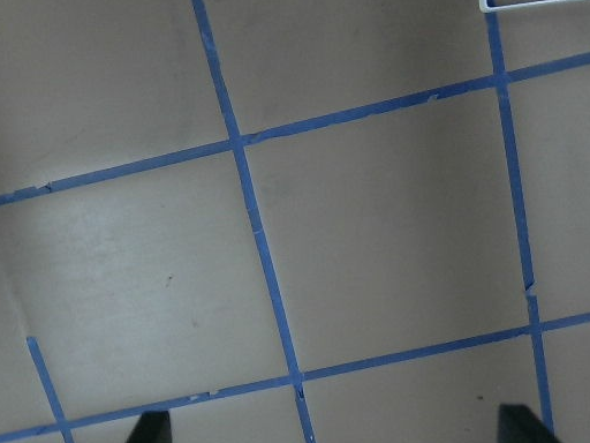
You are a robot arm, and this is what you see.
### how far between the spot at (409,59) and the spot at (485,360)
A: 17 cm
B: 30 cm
B

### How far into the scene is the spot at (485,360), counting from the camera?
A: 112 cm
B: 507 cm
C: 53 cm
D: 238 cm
C

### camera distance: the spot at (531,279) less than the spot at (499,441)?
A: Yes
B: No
B

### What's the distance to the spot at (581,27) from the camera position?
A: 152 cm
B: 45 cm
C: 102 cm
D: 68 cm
B

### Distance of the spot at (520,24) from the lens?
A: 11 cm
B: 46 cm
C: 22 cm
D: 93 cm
B

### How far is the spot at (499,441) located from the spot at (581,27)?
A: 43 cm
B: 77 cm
A

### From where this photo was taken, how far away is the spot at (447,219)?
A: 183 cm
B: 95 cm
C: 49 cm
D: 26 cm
C

